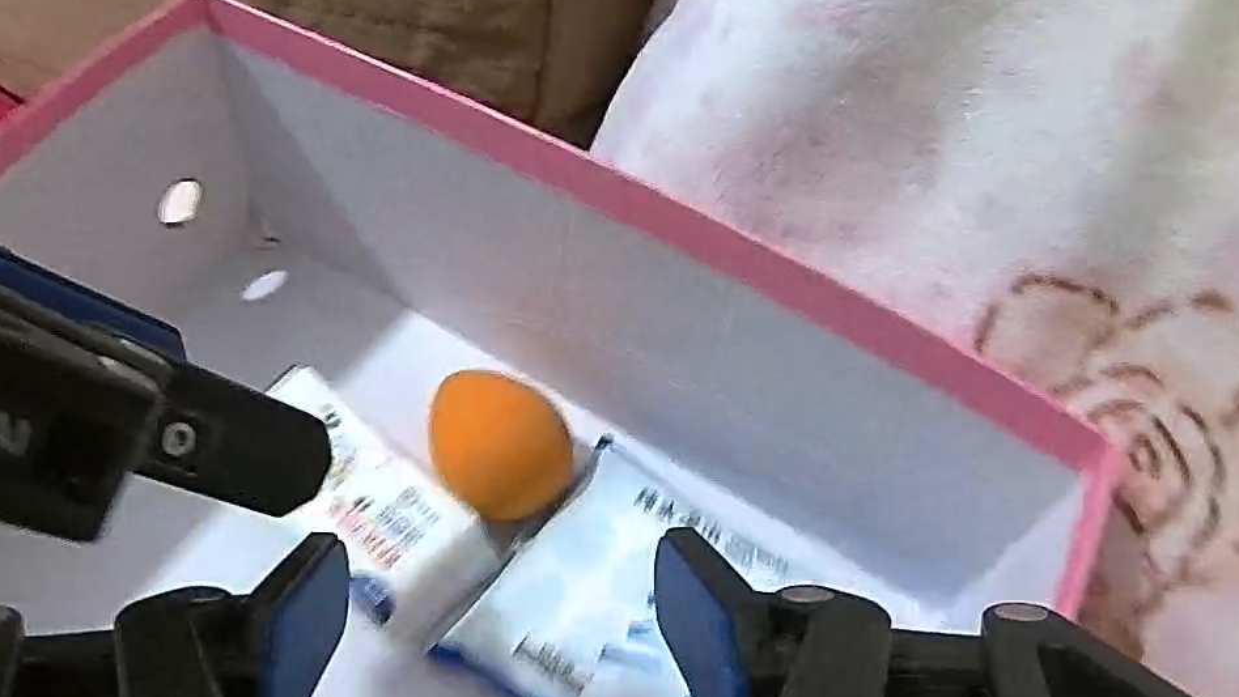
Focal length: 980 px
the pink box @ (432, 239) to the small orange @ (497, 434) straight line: 7 cm
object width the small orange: 4 cm
